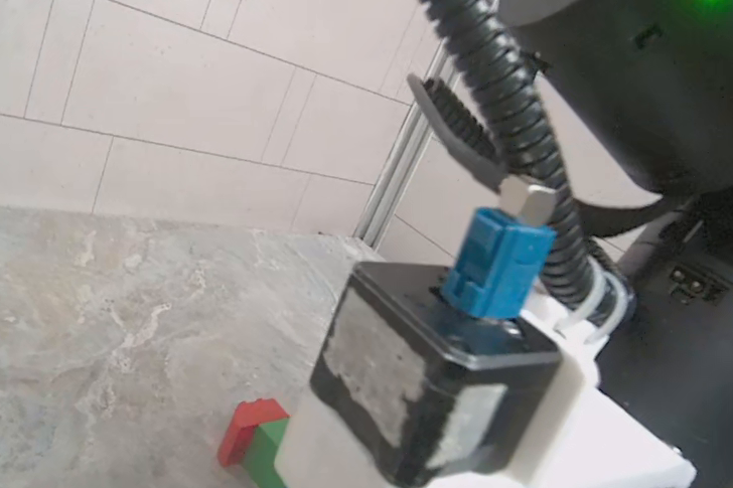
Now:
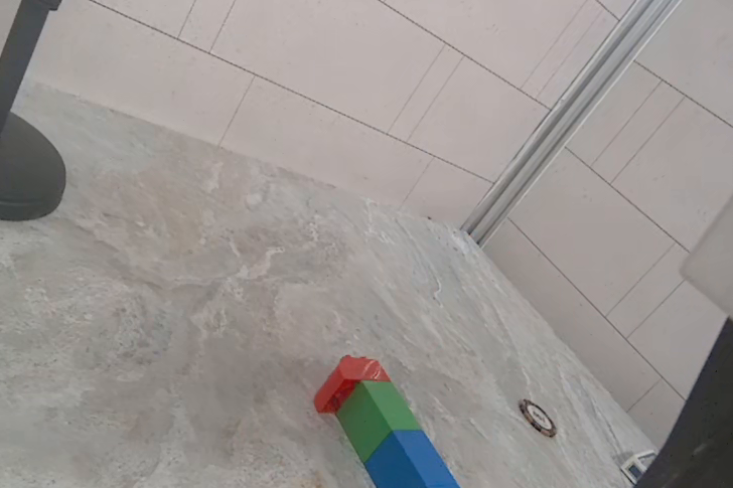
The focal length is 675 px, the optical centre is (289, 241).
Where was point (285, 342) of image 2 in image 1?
[180, 403]
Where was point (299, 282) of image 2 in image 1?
[191, 336]
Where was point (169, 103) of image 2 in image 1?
[29, 184]
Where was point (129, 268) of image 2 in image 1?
[1, 371]
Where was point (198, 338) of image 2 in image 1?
[86, 426]
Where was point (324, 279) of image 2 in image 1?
[217, 326]
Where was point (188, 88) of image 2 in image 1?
[45, 165]
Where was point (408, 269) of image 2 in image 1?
[304, 292]
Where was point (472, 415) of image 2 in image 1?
hidden
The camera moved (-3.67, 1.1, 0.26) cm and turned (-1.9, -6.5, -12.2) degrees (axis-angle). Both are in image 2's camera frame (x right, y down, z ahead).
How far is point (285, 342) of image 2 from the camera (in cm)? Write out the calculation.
Same point in image 1: (180, 403)
Lens distortion: small, but non-square pixels can throw off triangulation
Depth ≈ 47.5 cm
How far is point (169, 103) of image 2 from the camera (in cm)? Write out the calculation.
Same point in image 1: (29, 184)
Lens distortion: small, but non-square pixels can throw off triangulation
Depth ≈ 64.9 cm
